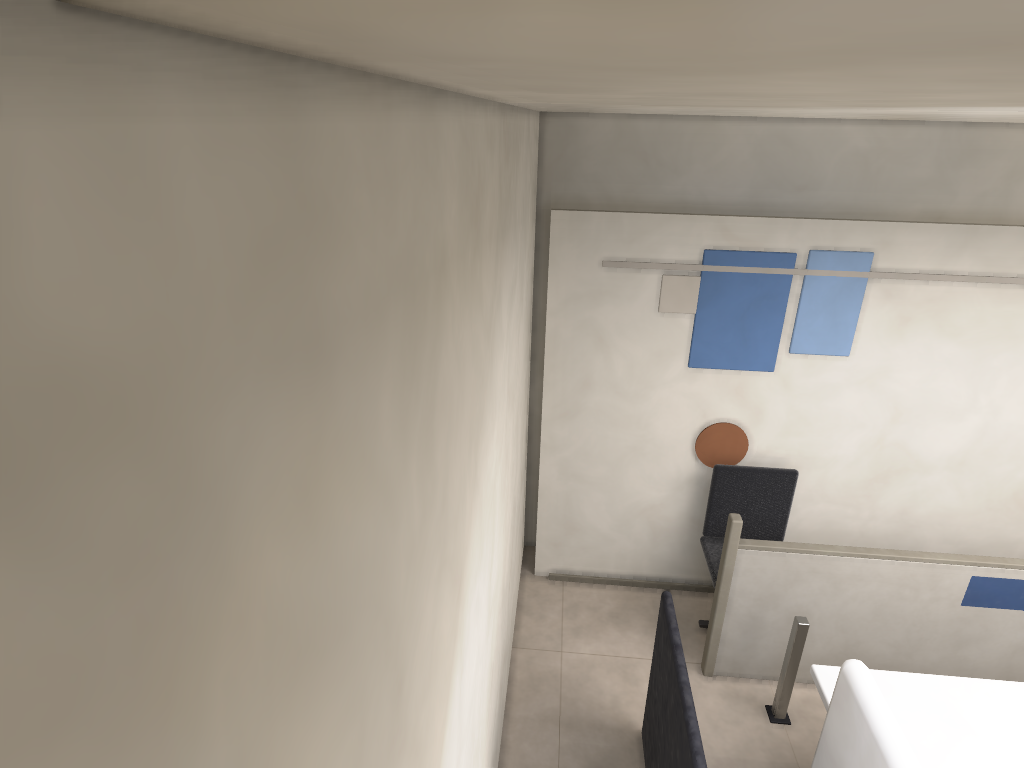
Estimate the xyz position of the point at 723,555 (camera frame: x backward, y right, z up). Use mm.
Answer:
(-3376, 1127, -914)

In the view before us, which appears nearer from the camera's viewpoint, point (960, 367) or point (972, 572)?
point (972, 572)

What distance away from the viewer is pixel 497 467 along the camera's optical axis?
219.1 centimetres

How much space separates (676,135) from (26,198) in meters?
3.78

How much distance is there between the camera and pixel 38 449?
0.24 metres

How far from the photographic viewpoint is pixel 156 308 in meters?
0.30

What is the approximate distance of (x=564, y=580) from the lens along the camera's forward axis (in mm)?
4398

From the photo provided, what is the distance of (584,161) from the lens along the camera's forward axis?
12.084 ft

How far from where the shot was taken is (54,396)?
24.7 cm

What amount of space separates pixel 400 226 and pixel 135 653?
0.54 meters

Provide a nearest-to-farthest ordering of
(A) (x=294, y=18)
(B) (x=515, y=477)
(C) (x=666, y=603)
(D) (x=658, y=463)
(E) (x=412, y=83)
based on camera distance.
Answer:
(A) (x=294, y=18) < (E) (x=412, y=83) < (C) (x=666, y=603) < (B) (x=515, y=477) < (D) (x=658, y=463)

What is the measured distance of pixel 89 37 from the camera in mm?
254

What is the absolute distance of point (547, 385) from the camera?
12.759 feet

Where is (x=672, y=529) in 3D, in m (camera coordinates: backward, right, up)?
(-4.207, 1.066, -0.967)

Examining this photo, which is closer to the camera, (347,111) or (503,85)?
(347,111)

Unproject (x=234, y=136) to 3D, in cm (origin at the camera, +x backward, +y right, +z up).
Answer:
(-36.7, -16.1, 14.4)

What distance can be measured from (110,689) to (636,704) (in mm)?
3694

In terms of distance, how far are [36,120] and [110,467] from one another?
142 millimetres

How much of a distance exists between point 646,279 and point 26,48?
3519 mm

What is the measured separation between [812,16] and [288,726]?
55.8 cm

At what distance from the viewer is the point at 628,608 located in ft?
13.69

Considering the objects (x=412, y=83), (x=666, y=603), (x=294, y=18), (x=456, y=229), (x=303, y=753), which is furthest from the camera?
(x=666, y=603)

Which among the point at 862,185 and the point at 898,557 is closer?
the point at 898,557
